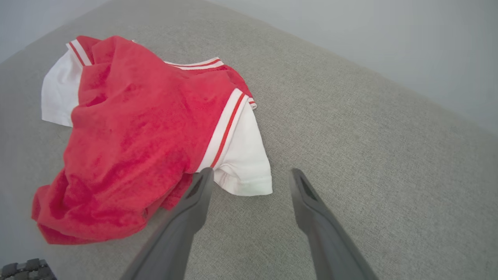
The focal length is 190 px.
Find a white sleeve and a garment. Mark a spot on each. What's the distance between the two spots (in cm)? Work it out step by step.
White sleeve: pixel (61, 81), depth ≈ 25.1 cm
Garment: pixel (158, 114), depth ≈ 16.7 cm
Difference across the image ≈ 18.3 cm
Depth difference = 25.1 − 16.7 = 8.4 cm
Straight-line distance = √(difference across the image² + depth difference²) = √(18.3² + 8.4²) = 20.1 cm
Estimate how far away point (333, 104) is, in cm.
25.9
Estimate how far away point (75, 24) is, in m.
0.382
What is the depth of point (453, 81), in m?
0.390
